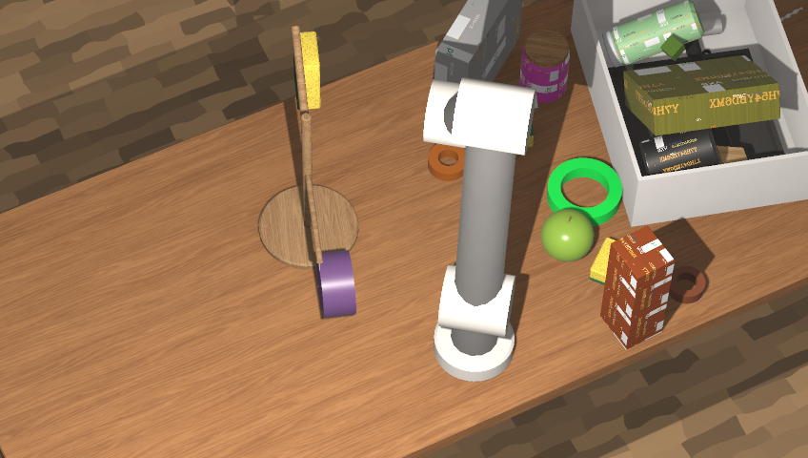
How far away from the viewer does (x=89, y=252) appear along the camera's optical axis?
12.554 feet

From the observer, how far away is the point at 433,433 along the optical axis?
3653 millimetres

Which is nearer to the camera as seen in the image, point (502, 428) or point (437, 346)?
point (437, 346)

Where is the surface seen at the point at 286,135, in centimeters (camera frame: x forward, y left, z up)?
(396.1, 18.6, 14.7)

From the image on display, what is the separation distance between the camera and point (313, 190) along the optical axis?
12.741ft

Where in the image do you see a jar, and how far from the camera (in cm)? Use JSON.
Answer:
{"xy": [653, 32], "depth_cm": 397.3}

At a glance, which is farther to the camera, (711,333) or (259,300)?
(711,333)

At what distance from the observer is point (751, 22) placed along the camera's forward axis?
13.449 feet

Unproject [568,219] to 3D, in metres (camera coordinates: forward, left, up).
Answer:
(3.785, -0.248, 0.014)

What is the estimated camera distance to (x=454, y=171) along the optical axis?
12.804 ft

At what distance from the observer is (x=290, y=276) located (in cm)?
380.7

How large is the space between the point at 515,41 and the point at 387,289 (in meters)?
0.52

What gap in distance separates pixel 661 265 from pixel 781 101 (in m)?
0.53

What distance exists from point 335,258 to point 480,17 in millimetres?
483

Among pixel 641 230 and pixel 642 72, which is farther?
pixel 642 72

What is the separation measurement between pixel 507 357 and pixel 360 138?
0.48 metres

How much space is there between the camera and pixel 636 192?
3800 millimetres

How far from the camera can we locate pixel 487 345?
367.7cm
